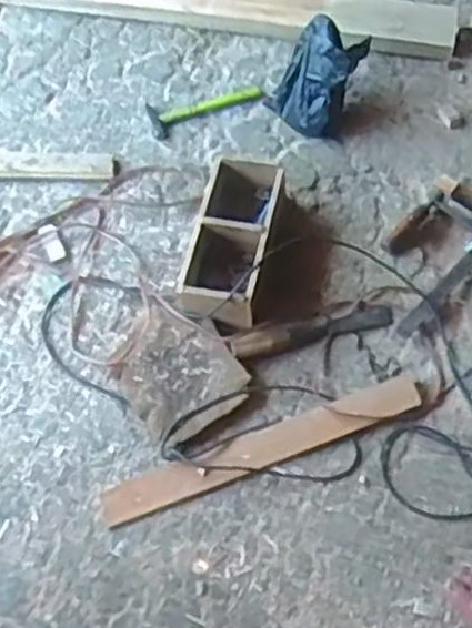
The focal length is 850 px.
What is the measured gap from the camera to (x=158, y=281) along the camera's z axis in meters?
1.52

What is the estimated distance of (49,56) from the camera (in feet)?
5.84

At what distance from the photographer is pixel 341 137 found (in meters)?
1.63

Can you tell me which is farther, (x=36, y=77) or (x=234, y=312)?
(x=36, y=77)

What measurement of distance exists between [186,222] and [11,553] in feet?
2.06

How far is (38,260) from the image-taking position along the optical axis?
1556 mm

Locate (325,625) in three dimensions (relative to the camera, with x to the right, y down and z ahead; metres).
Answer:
(0.133, 0.453, 1.236)

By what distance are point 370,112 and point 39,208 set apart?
0.67 metres

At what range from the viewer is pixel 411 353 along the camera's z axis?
142.5 cm

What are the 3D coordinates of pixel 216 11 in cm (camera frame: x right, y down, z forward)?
(-3.9, -63.3, 176.9)

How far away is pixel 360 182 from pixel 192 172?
1.048 feet

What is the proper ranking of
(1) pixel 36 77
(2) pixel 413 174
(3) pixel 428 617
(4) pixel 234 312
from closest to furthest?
1. (3) pixel 428 617
2. (4) pixel 234 312
3. (2) pixel 413 174
4. (1) pixel 36 77

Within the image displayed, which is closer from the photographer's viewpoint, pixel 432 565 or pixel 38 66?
pixel 432 565

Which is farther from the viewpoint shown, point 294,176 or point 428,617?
point 294,176

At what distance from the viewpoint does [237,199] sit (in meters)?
1.53

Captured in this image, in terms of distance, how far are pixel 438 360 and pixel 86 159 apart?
0.77 metres

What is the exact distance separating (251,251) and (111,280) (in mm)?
256

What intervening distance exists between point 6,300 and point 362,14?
3.022 ft

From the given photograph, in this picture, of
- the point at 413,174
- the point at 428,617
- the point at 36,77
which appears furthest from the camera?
the point at 36,77

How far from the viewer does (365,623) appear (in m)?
1.23

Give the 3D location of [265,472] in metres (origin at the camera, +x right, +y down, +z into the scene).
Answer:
(0.050, 0.249, 1.344)

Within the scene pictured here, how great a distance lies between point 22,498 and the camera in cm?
136.6

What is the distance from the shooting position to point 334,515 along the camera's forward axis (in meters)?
1.31
